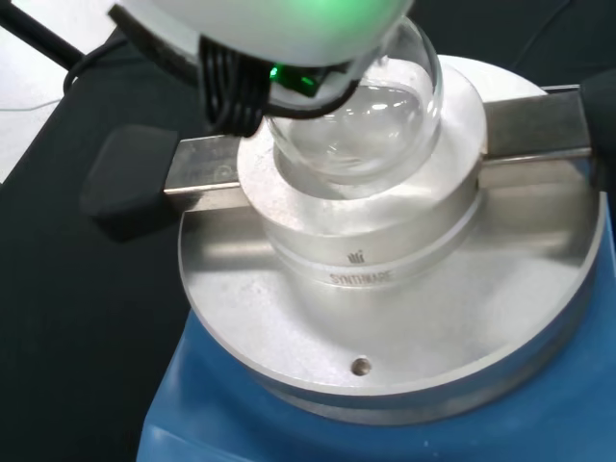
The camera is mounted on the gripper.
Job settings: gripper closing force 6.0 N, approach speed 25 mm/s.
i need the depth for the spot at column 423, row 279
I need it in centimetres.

17.7 centimeters.

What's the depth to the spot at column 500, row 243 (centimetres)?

17.8 centimeters.

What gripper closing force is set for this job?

6.0 N

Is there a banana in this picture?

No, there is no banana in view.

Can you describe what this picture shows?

A round clear glass vessel sits in a silver metal holder marked SYNTHWARE on top of a blue base, with a white device lit green at the top of the view.

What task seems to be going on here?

Handling glassware at a lab station

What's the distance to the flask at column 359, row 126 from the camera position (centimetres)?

15.7 centimeters.

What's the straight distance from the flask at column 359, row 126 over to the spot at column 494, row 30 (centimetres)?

25.7 centimeters.

